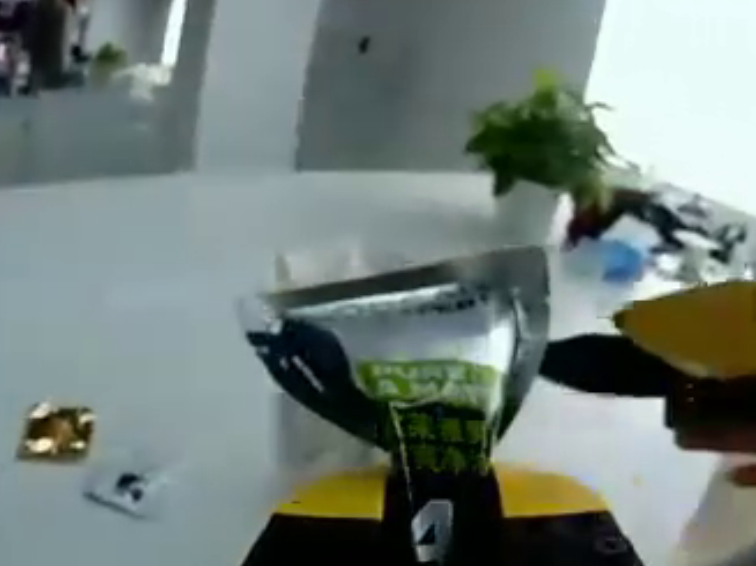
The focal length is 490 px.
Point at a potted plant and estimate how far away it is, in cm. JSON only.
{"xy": [542, 142], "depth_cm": 99.4}
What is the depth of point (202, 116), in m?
2.460
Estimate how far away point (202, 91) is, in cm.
240.3
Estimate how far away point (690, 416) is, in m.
0.185
